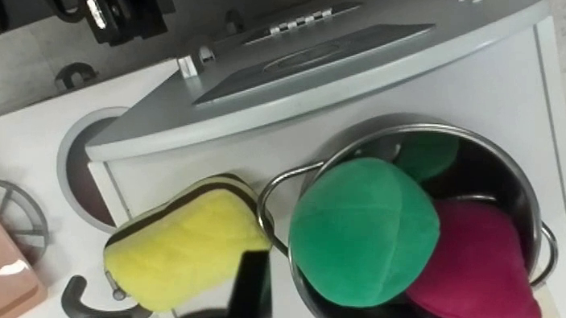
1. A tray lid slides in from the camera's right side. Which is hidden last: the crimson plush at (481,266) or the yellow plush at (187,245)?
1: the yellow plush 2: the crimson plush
1
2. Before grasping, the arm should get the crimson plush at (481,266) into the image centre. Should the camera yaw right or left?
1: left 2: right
2
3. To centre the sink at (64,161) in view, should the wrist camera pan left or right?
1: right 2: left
2
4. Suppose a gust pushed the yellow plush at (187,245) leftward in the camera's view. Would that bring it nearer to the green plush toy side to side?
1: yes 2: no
2
